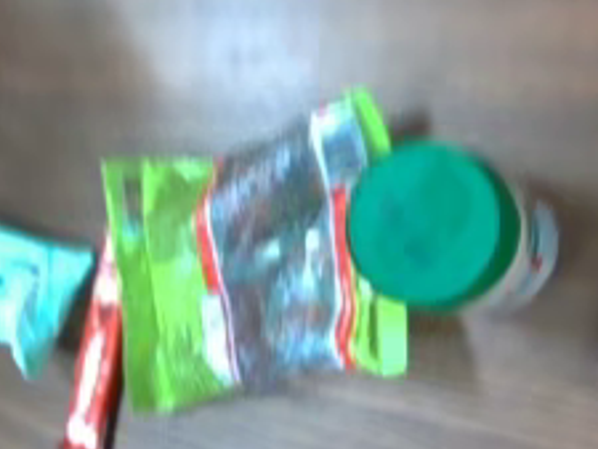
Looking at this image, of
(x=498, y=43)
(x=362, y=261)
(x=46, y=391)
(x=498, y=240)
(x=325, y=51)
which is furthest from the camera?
(x=46, y=391)

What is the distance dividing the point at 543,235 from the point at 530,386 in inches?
2.81

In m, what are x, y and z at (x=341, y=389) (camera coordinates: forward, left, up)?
(0.445, -0.021, -0.082)

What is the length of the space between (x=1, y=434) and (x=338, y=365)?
10.56 inches

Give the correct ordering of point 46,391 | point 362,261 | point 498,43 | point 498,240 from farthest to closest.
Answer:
point 46,391 > point 498,43 > point 362,261 > point 498,240

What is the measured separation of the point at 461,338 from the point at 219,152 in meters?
0.18

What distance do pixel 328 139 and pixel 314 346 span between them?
0.333 ft

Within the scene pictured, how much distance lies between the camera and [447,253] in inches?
13.16

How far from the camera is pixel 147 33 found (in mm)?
546

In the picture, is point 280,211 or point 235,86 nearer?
point 280,211

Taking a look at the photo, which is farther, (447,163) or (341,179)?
(341,179)

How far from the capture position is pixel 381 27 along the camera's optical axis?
1.497 ft

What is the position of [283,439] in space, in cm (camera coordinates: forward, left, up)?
(45.9, 0.9, -11.0)

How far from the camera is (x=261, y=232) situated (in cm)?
44.8

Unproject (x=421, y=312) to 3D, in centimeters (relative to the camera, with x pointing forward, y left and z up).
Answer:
(42.7, -5.9, -4.1)

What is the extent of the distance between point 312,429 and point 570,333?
0.457 feet

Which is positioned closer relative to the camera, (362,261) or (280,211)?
(362,261)

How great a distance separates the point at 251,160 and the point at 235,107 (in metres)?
0.06

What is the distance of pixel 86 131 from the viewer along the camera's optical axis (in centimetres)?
56.1

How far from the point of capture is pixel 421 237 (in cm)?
34.1

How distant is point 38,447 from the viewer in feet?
1.80

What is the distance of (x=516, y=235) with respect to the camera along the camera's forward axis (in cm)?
34.0

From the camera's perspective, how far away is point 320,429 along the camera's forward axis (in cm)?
44.9
